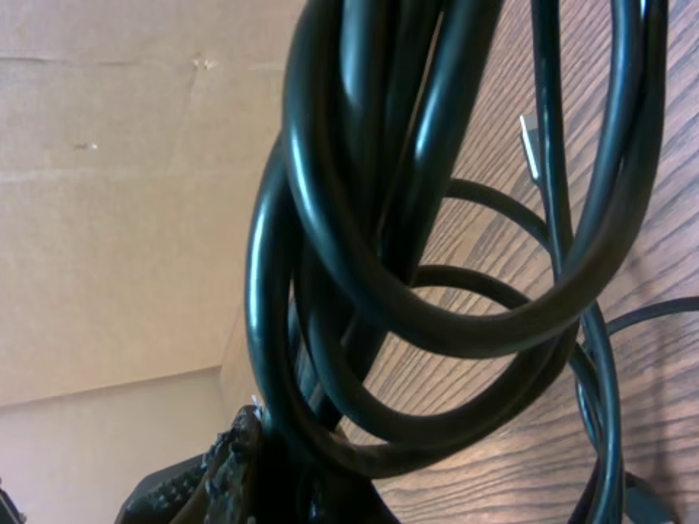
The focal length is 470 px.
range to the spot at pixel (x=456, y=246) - 13.4 inches.
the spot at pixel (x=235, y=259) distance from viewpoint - 29.4 inches.
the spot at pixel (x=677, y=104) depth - 8.3 inches.
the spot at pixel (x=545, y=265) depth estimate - 11.0 inches.
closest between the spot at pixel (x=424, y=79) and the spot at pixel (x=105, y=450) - The spot at pixel (x=424, y=79).
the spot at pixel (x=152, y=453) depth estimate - 40.6 inches.
